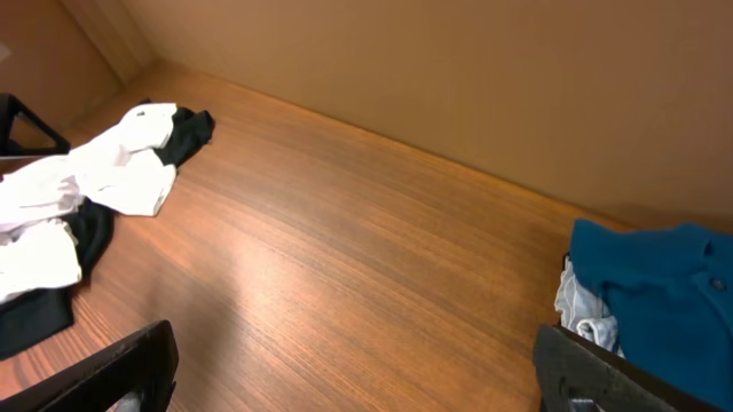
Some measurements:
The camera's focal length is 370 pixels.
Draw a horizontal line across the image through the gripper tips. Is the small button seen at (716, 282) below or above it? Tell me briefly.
In the image, the small button seen at (716, 282) is above the gripper tips.
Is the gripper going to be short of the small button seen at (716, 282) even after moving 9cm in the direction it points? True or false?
true
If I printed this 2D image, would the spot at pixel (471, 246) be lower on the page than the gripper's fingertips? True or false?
False.
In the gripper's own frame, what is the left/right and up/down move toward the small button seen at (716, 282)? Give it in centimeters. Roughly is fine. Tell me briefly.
Move 30cm right and 12cm down.
